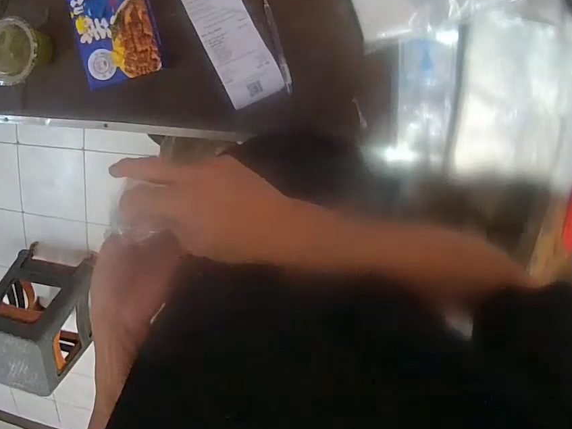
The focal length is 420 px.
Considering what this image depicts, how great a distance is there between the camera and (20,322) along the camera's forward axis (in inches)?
47.14

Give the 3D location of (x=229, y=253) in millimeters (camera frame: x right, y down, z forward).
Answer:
(-48, 34, 359)

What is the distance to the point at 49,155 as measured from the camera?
140.7cm

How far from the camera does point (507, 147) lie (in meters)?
0.63

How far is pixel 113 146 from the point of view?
145.7 cm

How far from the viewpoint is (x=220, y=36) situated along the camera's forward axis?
53.9cm

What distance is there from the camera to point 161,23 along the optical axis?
52.5cm

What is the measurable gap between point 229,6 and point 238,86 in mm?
119

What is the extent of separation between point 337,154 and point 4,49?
0.51 meters

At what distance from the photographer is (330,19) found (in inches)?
21.86

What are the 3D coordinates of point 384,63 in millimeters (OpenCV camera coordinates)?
(154, -217, 580)

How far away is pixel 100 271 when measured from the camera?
1.188ft

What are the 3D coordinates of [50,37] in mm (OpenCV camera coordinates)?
(-360, -276, 530)

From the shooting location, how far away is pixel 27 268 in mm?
1512

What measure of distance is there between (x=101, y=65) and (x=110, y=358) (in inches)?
15.03
